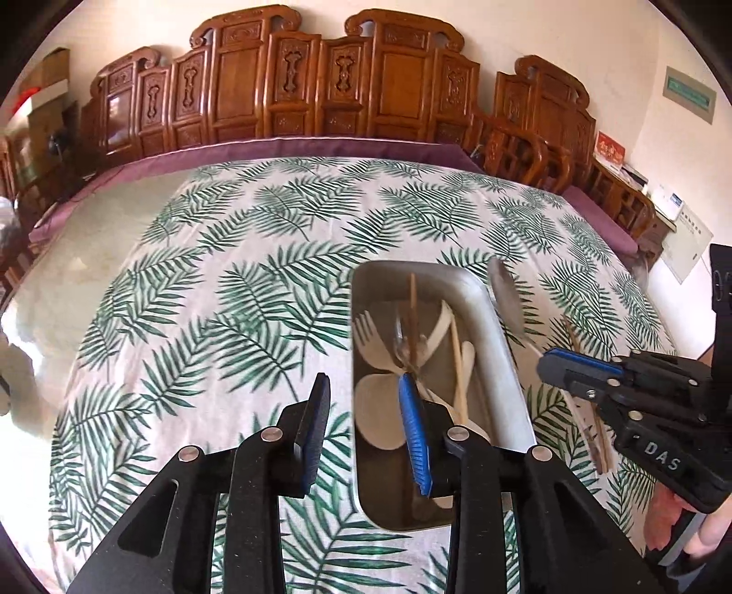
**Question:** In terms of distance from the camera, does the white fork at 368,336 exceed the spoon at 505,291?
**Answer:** yes

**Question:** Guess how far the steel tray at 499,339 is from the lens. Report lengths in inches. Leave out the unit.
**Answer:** 8.3

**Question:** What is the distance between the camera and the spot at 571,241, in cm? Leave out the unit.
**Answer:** 45.3

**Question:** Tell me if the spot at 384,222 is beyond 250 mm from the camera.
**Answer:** yes

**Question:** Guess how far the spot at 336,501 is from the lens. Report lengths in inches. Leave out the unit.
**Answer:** 6.5

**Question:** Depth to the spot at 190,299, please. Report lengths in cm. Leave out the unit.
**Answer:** 26.4

